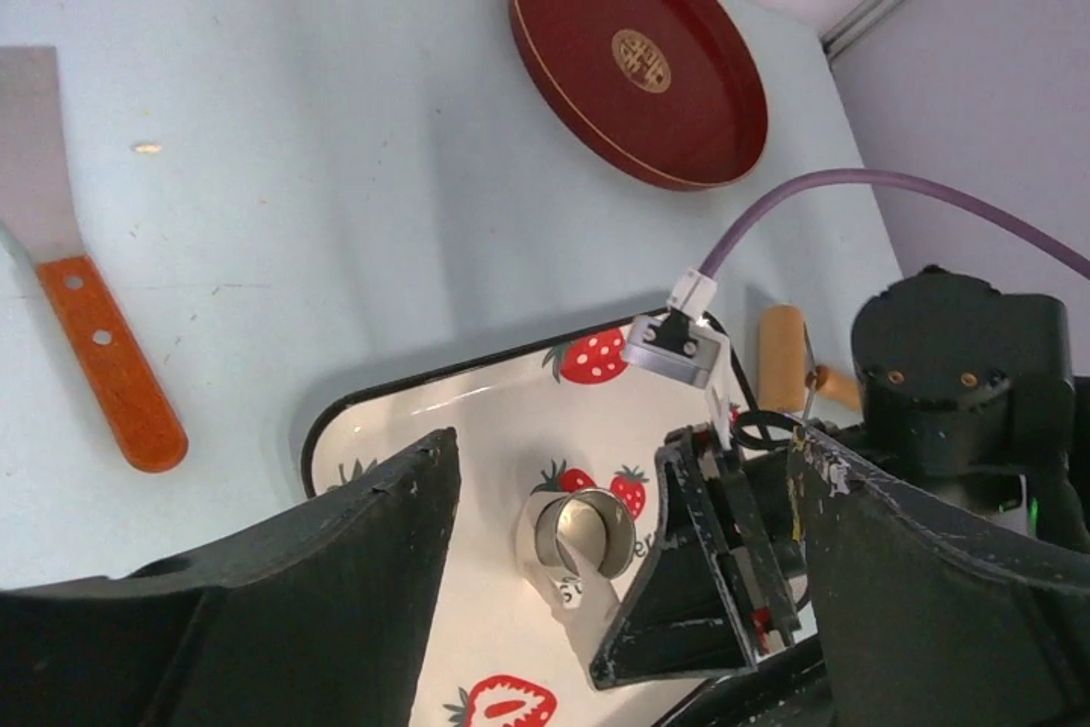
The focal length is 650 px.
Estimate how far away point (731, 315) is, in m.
0.602
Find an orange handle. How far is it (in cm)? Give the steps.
Pixel: (144, 423)
Edge pixels: (62, 260), (166, 468)
Size in pixels = √((166 - 62)² + (468 - 260)²) = 233 px
Actual size ≈ 11.5 cm
Distance = focal length · actual size / size in pixels = 650 · 11.5 / 233 = 32.1 cm
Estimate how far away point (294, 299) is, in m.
0.384
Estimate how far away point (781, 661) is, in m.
0.514
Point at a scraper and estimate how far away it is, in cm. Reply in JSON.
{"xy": [23, 147], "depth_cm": 32.8}
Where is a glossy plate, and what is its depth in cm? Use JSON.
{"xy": [639, 64], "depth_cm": 63.3}
